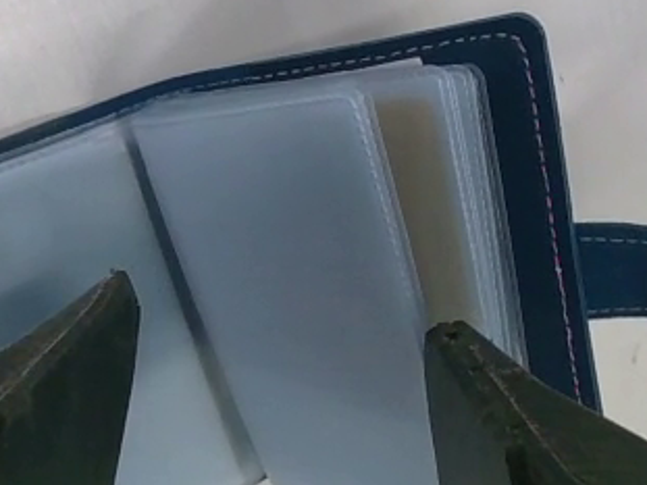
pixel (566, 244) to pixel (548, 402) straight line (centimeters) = 5.3
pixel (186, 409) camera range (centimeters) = 18.6
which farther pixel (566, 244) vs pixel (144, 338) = pixel (144, 338)
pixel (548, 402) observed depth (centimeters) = 10.1
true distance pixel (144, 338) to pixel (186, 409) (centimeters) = 2.1
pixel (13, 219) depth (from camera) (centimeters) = 15.9
